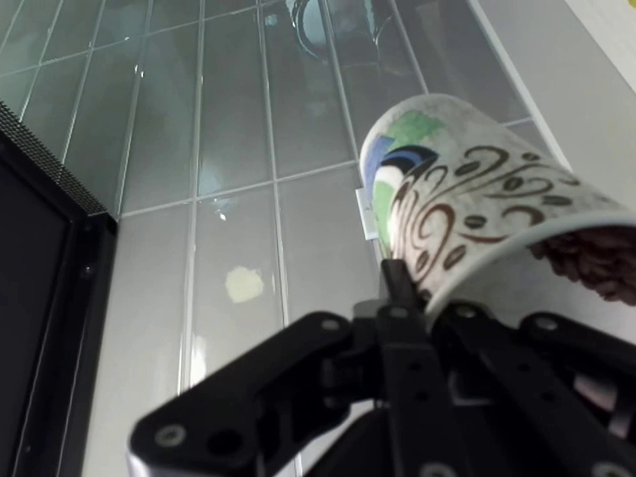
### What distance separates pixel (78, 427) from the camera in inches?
around 18.2 in

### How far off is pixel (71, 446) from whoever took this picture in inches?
around 17.7 in

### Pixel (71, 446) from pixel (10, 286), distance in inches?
around 6.3 in

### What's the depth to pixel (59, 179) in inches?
around 21.3 in

